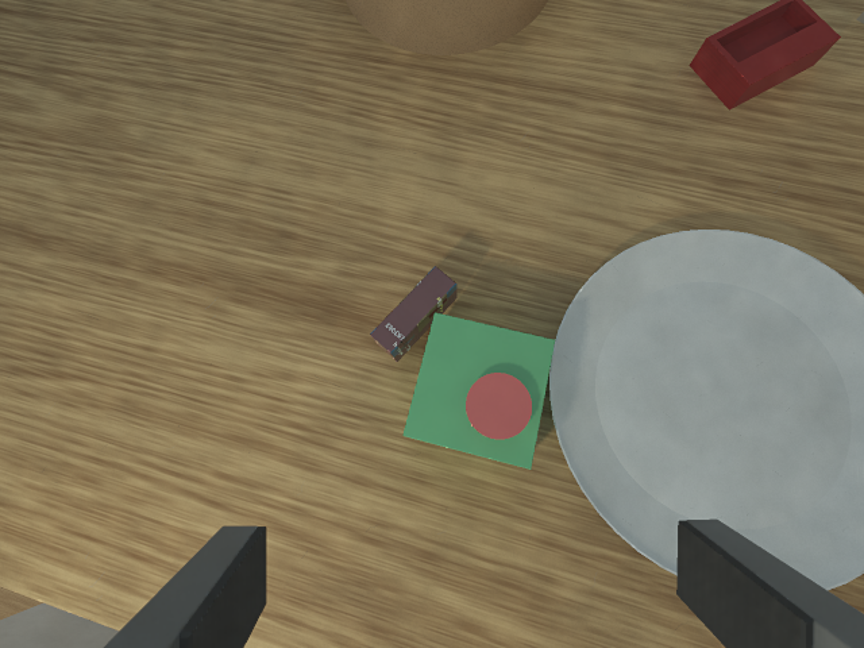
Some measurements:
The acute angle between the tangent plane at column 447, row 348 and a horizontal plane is 0 degrees.
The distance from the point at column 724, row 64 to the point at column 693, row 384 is 27.3 centimetres.
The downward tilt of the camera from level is 75 degrees.
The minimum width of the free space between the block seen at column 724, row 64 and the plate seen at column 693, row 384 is 12.8 centimetres.
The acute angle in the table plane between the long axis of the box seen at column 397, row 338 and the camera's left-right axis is 48 degrees.
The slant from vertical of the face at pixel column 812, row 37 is 90 degrees.
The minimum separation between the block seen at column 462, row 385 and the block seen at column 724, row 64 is 27.9 centimetres.
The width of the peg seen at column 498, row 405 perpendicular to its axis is 4.2 centimetres.
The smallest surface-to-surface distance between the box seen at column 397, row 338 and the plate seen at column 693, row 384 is 8.1 centimetres.
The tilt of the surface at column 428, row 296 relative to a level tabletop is 0 degrees.
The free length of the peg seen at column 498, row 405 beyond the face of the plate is 0.7 centimetres.
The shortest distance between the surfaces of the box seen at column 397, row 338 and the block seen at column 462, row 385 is 0.5 centimetres.
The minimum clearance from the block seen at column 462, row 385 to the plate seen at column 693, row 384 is 0.5 centimetres.
